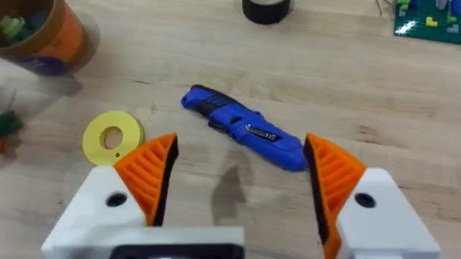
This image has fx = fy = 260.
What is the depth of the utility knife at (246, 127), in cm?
37.6
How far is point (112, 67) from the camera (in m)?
0.456
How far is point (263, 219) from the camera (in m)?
0.369
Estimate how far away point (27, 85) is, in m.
0.454
